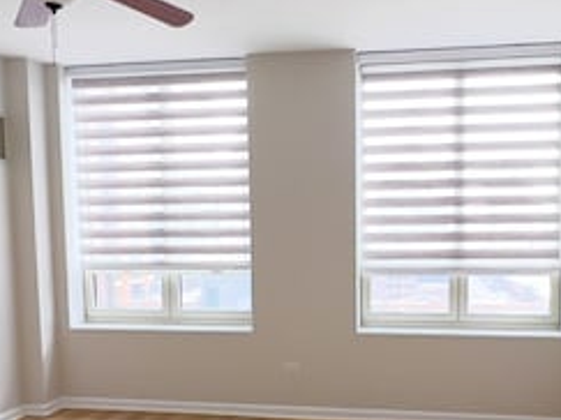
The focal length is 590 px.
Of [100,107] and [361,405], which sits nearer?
[361,405]

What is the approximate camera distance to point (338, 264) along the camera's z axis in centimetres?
424

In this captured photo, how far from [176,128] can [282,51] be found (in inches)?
40.1

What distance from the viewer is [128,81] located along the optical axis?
16.0ft

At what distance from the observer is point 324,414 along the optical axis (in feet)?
13.9

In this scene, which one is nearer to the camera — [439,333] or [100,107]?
[439,333]

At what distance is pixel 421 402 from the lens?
4.06 metres

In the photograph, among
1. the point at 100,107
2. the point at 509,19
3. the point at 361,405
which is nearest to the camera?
the point at 509,19

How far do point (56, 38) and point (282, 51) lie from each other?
1.47 m

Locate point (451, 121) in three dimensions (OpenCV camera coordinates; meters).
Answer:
(1.23, -0.62, 4.17)

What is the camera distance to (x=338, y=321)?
4229 mm

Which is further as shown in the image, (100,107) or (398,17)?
(100,107)

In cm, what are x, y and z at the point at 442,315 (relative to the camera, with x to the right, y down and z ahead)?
(122, 79, 423)

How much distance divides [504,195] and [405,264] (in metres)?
0.86

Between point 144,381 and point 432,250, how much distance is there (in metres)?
2.45

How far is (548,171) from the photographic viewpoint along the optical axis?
397 cm

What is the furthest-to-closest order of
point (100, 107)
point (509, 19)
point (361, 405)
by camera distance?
point (100, 107) > point (361, 405) > point (509, 19)

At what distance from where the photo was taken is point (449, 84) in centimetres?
419

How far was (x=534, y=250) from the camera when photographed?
3.98 metres

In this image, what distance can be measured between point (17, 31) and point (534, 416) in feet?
14.0

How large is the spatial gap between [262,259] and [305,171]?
0.72m

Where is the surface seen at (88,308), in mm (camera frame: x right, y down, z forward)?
(-1530, 827, 4969)

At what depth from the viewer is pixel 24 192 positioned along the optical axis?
4.71 meters
